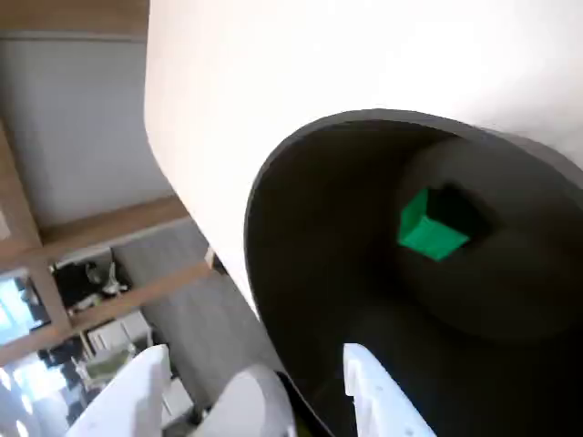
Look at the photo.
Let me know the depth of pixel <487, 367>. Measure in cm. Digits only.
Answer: 15.6
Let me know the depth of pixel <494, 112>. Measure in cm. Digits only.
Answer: 14.1
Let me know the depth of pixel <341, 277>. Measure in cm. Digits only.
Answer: 19.3
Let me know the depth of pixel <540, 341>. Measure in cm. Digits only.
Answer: 14.9
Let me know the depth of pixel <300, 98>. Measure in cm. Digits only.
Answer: 21.6
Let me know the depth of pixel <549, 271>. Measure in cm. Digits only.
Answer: 14.1
